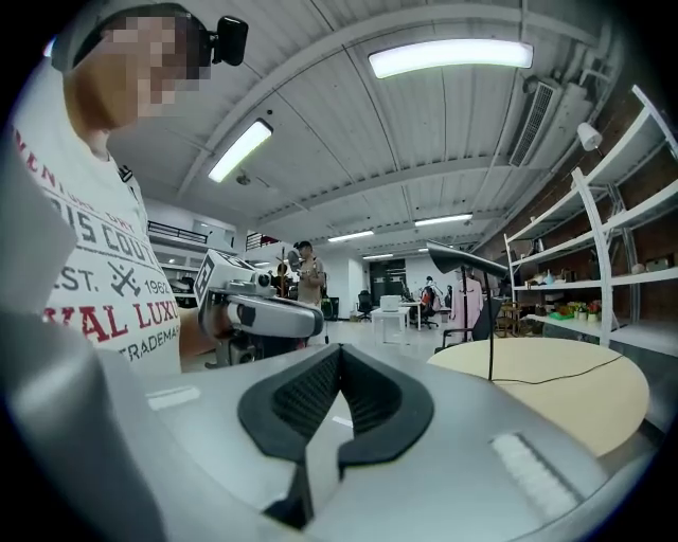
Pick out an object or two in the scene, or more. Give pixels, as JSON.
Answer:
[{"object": "table", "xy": [551, 387]}]

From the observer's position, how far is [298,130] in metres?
1.439

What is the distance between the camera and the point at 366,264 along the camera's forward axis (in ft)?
17.539

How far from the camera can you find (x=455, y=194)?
2559mm

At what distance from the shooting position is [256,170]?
2011 mm

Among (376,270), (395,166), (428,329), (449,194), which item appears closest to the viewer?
(395,166)

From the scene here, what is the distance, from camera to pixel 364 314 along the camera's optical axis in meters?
5.408

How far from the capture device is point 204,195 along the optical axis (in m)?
2.323

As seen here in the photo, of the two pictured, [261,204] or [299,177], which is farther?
[261,204]

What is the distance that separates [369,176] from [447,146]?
3.942 feet

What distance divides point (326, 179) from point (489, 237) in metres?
4.858

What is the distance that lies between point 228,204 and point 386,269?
4626 mm

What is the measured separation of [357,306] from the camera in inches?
213.17

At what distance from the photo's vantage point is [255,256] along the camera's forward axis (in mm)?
6122

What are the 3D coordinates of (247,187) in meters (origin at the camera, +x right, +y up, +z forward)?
(-1.643, 1.379, 2.369)

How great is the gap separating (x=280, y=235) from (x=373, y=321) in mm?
3497

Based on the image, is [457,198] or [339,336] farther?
[339,336]

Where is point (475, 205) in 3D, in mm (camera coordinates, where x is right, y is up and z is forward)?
(3002, 1386, 2860)
